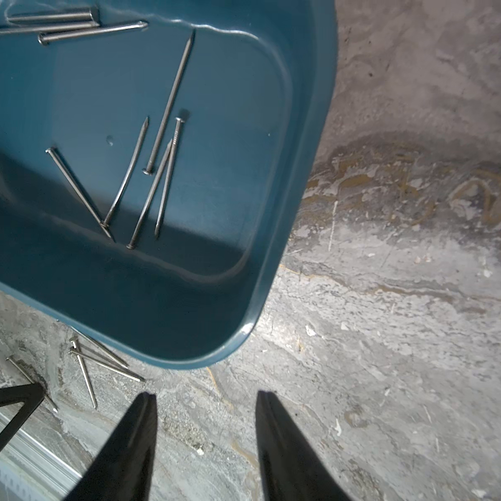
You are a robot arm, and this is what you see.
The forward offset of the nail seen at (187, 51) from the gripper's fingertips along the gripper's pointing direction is 101 millimetres.
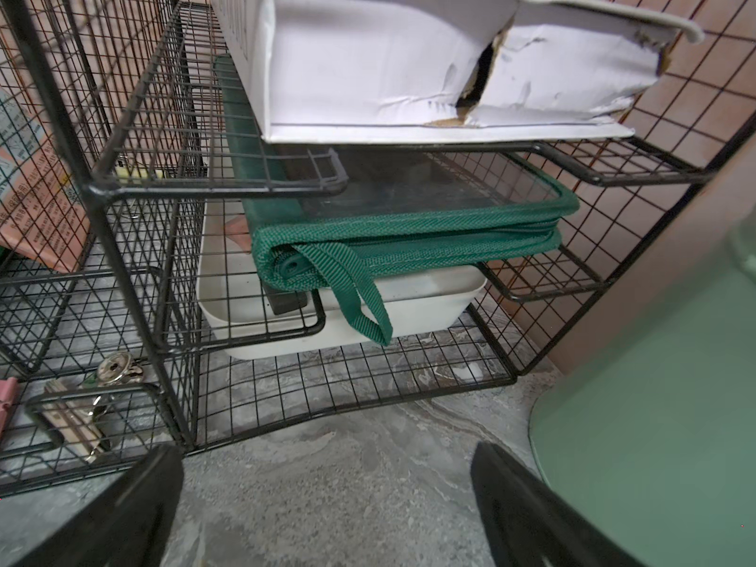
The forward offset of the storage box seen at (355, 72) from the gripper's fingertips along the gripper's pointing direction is 55 millimetres.
